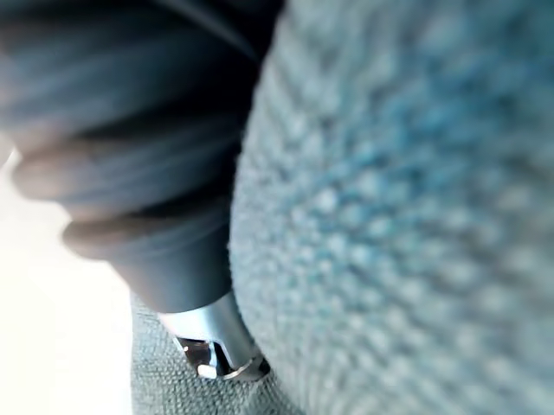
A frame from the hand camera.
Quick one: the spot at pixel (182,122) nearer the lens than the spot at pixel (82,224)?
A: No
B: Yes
B: Yes
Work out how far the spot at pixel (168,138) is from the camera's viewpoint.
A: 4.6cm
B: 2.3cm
A: 4.6cm
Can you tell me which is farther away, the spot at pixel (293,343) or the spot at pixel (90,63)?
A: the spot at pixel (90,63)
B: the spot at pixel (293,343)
B: the spot at pixel (293,343)
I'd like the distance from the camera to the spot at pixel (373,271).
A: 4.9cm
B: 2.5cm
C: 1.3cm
A: 4.9cm
